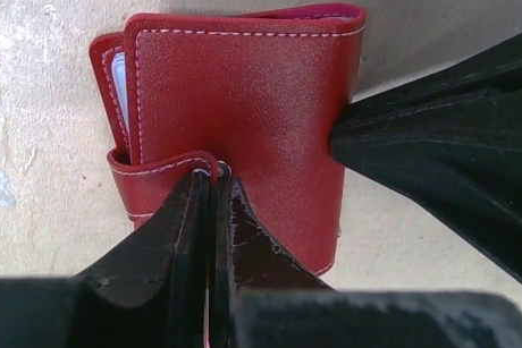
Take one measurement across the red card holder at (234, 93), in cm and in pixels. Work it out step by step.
Actual size ≈ 6.9 cm
Edges: (106, 110), (327, 137)
Size in the image = sqrt((327 - 106)^2 + (137 - 110)^2) = 223 px
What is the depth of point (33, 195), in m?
0.18
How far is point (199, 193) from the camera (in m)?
0.12
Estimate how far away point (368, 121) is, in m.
0.14
